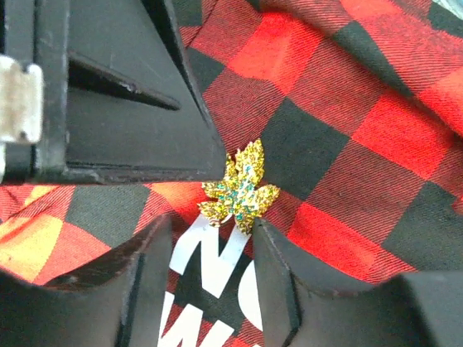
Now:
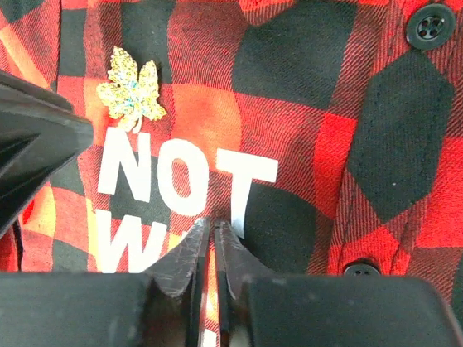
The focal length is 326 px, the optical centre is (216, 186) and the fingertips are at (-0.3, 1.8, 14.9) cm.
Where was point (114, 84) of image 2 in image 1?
[233, 167]
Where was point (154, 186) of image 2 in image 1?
[232, 284]
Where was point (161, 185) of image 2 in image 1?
[240, 289]
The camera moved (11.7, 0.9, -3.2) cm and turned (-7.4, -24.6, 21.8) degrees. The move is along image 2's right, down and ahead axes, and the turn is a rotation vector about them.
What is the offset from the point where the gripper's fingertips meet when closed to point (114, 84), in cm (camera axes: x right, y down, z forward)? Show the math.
In image 1: (233, 167)
Lens distortion: small
Corrected for the turn = (233, 167) rotated by (7.4, 24.6, -21.8) degrees = (366, 85)
Disparity in x = 366 − 114 = 252 px
Pixels from centre = 366 − 216 = 150 px
Depth = (focal length × move right − pixels from centre × move ahead) ÷ disparity = (326 × 11.7 − 150 × (-3.2)) ÷ 252 = (3814.2 − (-480)) ÷ 252 = 4294.2 ÷ 252 = 17.0 cm
Right of the camera = (x − centre x) × depth ÷ focal length = (114 − 216) × 17.0 ÷ 326 = -5.3 cm
Down from the camera = (y − centre y) × depth ÷ focal length = (84 − 186) × 17.0 ÷ 326 = -5.3 cm
From the fingertips = (right, down, depth) − fingertips = (-5.3, -5.3, 17.0) − (-0.3, 1.8, 14.9) = (-5.0, -7.1, 2.1) cm
Would the fingertips close on that exact spot? no
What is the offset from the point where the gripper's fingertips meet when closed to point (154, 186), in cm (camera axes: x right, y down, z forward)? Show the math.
In image 1: (232, 284)
Lens distortion: small
Corrected for the turn = (232, 284) rotated by (7.4, 24.6, -21.8) degrees = (412, 208)
Disparity in x = 412 − 154 = 258 px
Pixels from centre = 412 − 216 = 196 px
Depth = (focal length × move right − pixels from centre × move ahead) ÷ disparity = (326 × 11.7 − 196 × (-3.2)) ÷ 258 = (3814.2 − (-627.2)) ÷ 258 = 4441.4 ÷ 258 = 17.2 cm
Right of the camera = (x − centre x) × depth ÷ focal length = (154 − 216) × 17.2 ÷ 326 = -3.3 cm
Down from the camera = (y − centre y) × depth ÷ focal length = (186 − 186) × 17.2 ÷ 326 = 0.0 cm
From the fingertips = (right, down, depth) − fingertips = (-3.3, 0.0, 17.2) − (-0.3, 1.8, 14.9) = (-3.0, -1.8, 2.3) cm
Would the fingertips close on that exact spot? no
